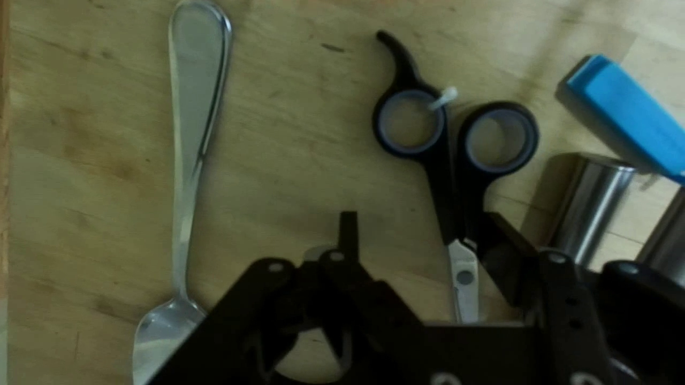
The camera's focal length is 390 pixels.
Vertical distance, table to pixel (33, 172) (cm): 0
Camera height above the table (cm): 15
